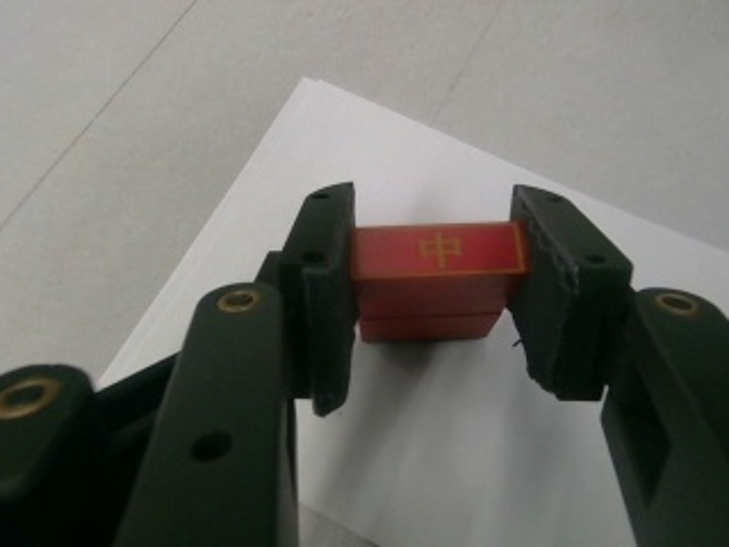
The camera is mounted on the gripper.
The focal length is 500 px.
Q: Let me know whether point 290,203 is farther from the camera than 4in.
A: Yes
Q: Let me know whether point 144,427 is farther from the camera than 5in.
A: No
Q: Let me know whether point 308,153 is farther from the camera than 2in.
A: Yes
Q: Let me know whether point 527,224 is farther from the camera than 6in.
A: No
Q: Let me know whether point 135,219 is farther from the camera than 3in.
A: Yes
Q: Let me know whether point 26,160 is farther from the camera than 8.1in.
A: No
